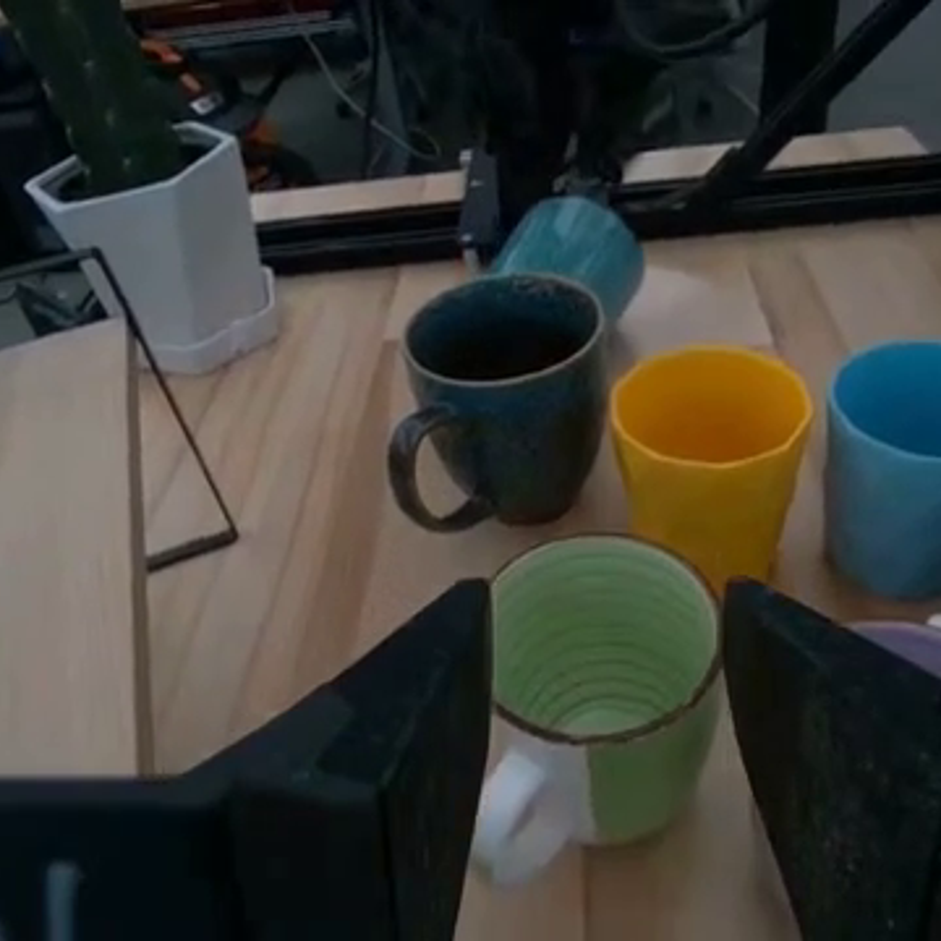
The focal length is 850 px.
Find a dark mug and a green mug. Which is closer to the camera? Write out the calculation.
Dark mug: at (505, 338), depth ≈ 45.0 cm
Green mug: at (605, 612), depth ≈ 32.0 cm
Depths: 32.0 < 45.0
Answer: green mug
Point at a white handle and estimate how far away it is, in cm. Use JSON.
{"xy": [524, 832], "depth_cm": 27.9}
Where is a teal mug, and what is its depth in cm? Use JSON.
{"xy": [571, 244], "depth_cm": 52.0}
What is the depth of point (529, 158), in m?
0.655
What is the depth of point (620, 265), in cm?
51.7
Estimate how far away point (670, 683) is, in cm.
31.7
